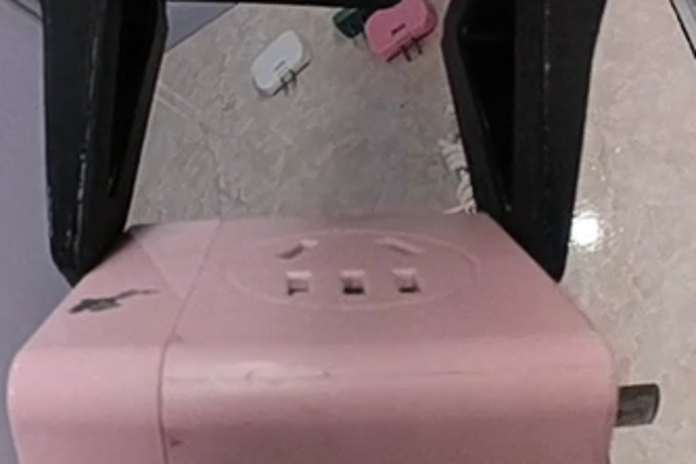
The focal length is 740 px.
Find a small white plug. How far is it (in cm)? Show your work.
Location: (283, 59)
Endpoints: (256, 88), (302, 42)
Apparent span = sqrt((302 - 256)^2 + (88 - 42)^2) = 65 px
Actual span ≈ 6.9 cm
Distance from the camera = focal length * actual span / apparent span = 740 * 6.9 / 65 = 78.6 cm
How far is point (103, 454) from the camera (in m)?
0.065
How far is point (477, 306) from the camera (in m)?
0.075
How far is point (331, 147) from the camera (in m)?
0.673
